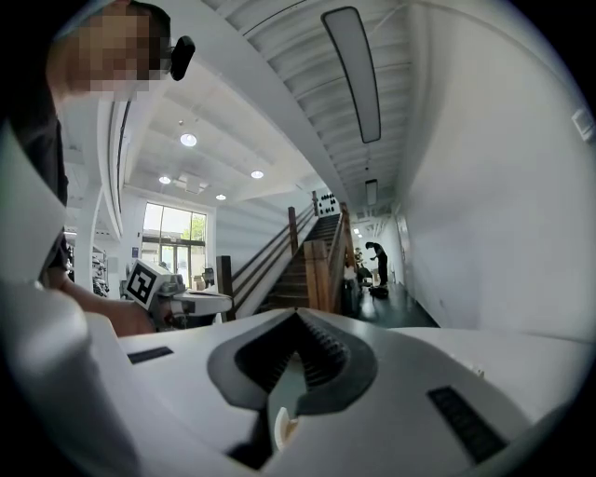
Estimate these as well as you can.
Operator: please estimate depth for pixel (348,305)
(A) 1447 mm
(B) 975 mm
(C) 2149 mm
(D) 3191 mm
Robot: C
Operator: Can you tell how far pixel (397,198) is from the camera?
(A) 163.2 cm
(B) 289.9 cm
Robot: B
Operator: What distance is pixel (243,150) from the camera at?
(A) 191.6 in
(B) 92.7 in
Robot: A
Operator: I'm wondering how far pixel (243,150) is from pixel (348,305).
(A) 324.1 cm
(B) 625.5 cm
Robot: B
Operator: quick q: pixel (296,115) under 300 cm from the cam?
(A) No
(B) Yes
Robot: B
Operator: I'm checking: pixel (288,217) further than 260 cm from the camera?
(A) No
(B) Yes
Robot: B
